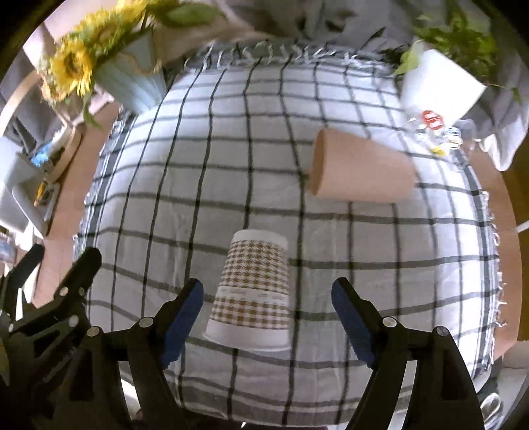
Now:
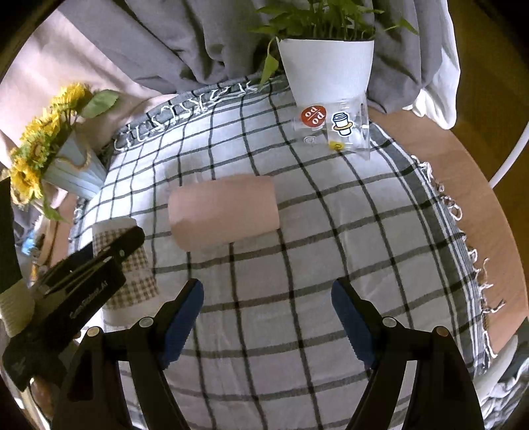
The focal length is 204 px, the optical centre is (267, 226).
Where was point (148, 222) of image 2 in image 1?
[241, 152]
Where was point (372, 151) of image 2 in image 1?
[454, 165]
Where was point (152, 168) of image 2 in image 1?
[242, 97]
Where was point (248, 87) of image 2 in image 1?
[353, 59]
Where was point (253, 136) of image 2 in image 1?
[364, 108]
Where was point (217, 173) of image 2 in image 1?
[331, 128]
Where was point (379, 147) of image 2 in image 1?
[459, 165]
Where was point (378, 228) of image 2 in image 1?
[454, 229]
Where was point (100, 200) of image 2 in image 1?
[157, 116]
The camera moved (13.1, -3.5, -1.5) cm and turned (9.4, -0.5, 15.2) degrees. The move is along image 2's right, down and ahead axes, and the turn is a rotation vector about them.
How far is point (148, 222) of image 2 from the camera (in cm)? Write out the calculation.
Match in image 1: (241, 152)
Lens distortion: too large to triangulate
Depth ≈ 27.3 cm
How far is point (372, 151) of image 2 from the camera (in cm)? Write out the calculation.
Match in image 1: (454, 165)
Lens distortion: too large to triangulate
Depth ≈ 25.1 cm
